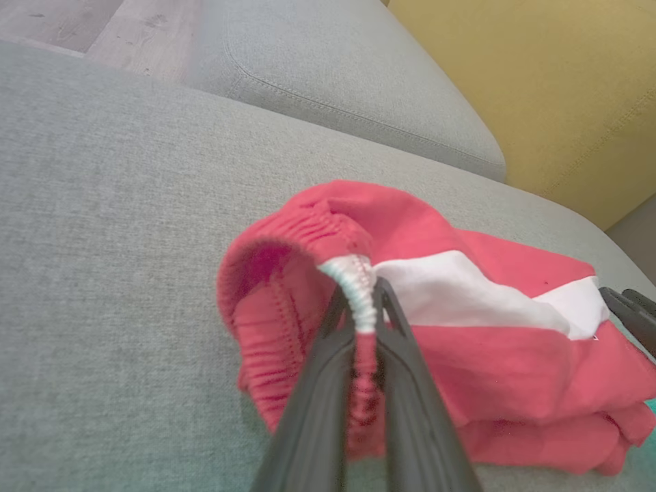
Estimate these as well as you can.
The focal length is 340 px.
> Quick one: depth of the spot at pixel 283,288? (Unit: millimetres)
105 millimetres
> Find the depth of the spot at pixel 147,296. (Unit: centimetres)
13.8 centimetres
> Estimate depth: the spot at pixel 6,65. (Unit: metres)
0.211 metres
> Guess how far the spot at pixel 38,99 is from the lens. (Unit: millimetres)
197 millimetres
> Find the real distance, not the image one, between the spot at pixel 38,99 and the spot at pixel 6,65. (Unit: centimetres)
4.4 centimetres
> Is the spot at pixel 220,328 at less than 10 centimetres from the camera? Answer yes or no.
no
